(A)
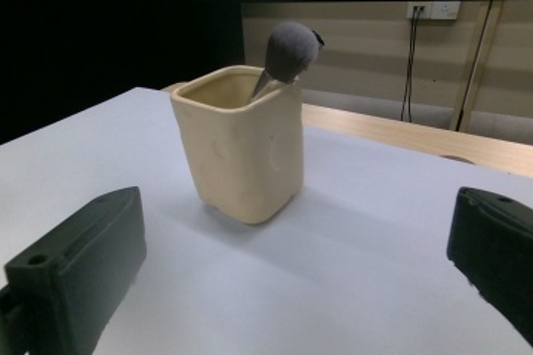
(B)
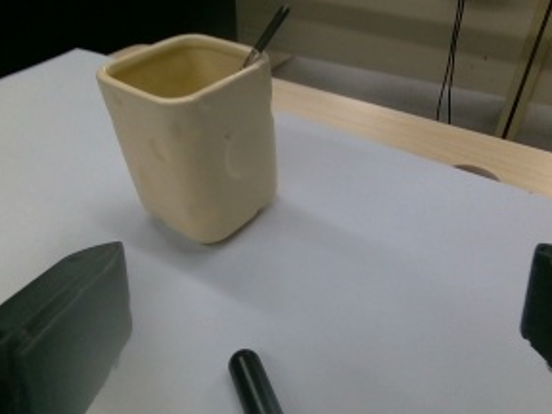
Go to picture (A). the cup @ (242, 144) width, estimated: 9.5 cm
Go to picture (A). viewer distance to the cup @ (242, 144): 22.2 cm
